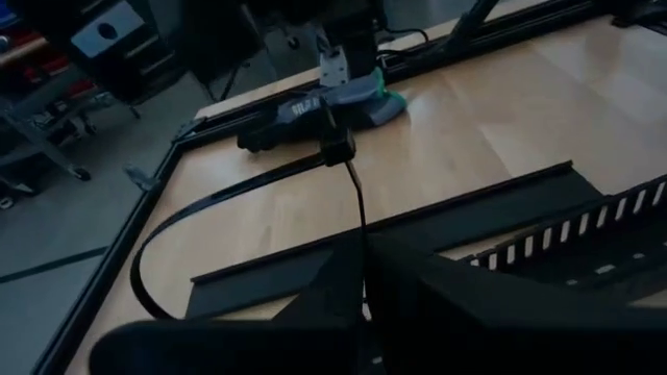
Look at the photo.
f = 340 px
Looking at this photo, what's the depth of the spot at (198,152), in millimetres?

599mm

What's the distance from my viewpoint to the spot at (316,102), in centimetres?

48.7cm

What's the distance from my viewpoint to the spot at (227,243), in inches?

15.6in

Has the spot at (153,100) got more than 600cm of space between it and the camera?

no

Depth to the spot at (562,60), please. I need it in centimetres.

43.6cm

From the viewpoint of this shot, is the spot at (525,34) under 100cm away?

yes

